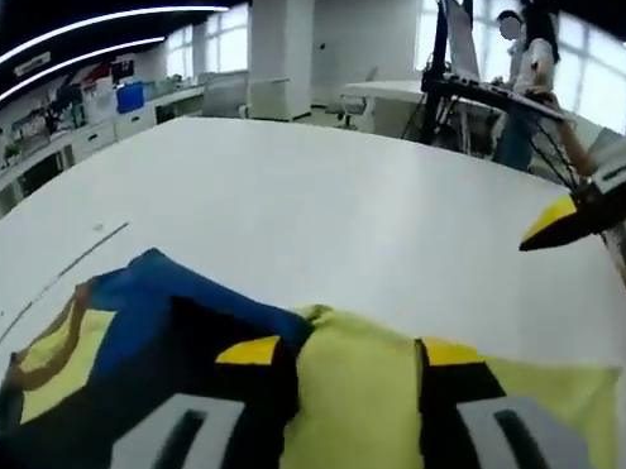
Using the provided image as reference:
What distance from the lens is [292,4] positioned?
3.039m

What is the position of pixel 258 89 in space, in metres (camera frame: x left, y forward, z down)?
(0.869, 3.503, -2.143)

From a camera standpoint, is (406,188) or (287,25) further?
(287,25)

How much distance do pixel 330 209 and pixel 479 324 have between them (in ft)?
0.600

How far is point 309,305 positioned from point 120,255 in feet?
0.672

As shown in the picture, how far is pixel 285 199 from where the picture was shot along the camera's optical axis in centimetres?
29.8

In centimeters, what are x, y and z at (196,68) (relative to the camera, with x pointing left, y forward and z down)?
(291.6, 502.4, -386.4)

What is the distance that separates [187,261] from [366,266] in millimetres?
154

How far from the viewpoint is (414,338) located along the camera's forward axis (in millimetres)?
150

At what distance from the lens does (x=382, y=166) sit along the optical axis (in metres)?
0.374

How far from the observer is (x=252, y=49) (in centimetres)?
367.3

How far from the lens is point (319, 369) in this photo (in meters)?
0.136

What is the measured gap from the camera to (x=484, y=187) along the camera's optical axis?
0.320 m

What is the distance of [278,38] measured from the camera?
3.346 m

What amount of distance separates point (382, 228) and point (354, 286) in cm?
8.1

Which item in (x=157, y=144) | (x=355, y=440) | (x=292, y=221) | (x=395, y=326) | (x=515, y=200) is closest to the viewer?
(x=355, y=440)

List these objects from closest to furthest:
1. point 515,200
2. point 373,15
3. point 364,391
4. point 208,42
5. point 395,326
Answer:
1. point 364,391
2. point 395,326
3. point 515,200
4. point 373,15
5. point 208,42

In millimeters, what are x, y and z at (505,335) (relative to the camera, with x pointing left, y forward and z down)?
(-129, 138, 72)

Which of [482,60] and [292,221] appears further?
[482,60]

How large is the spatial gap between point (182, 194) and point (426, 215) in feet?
0.994

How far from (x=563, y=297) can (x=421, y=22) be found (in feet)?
15.919

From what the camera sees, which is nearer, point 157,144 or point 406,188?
point 406,188

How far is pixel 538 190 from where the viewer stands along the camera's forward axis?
32.2cm
